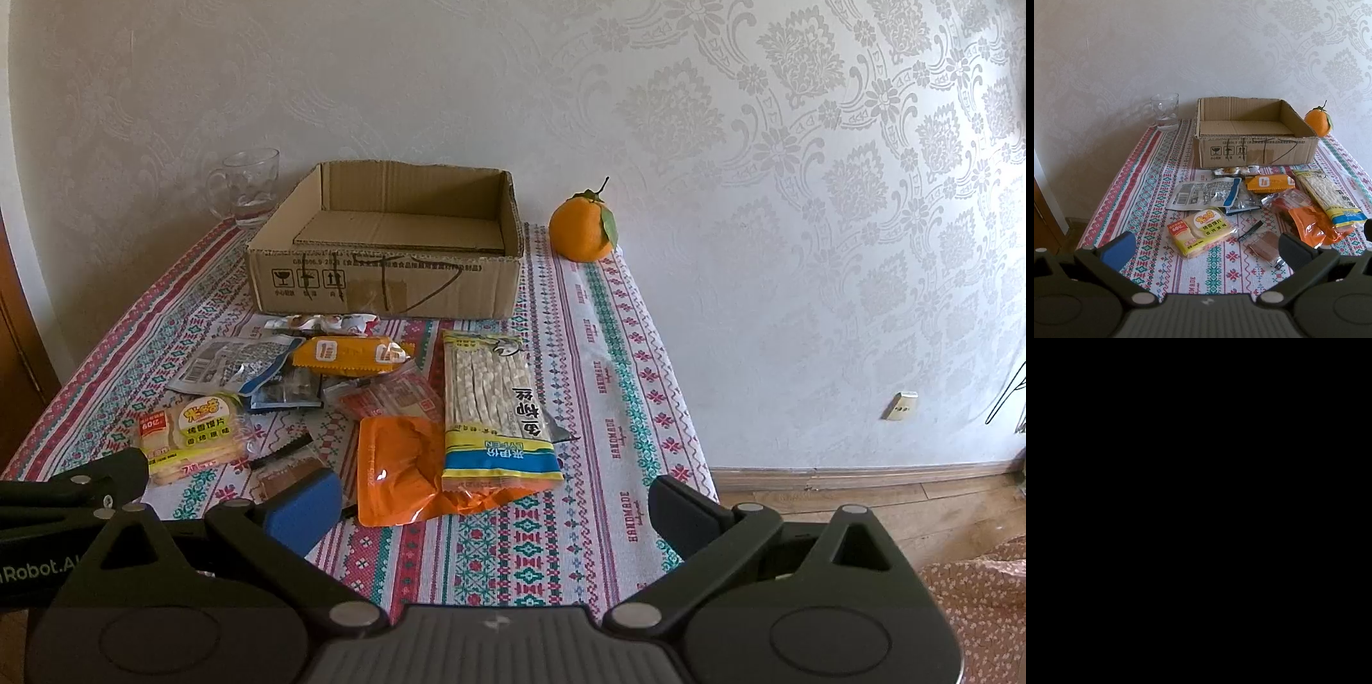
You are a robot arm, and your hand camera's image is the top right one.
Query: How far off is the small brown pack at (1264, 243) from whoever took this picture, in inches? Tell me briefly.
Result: The small brown pack at (1264, 243) has a depth from the camera of 10.8 inches.
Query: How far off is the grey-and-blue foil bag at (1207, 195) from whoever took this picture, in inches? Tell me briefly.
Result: The grey-and-blue foil bag at (1207, 195) has a depth from the camera of 13.5 inches.
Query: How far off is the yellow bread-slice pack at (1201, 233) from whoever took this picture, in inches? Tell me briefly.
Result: The yellow bread-slice pack at (1201, 233) has a depth from the camera of 11.0 inches.
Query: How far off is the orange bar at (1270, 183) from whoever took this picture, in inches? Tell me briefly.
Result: The orange bar at (1270, 183) has a depth from the camera of 12.6 inches.
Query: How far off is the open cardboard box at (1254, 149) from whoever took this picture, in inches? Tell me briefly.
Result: The open cardboard box at (1254, 149) has a depth from the camera of 16.1 inches.
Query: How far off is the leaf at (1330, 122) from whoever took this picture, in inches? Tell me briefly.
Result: The leaf at (1330, 122) has a depth from the camera of 21.0 inches.
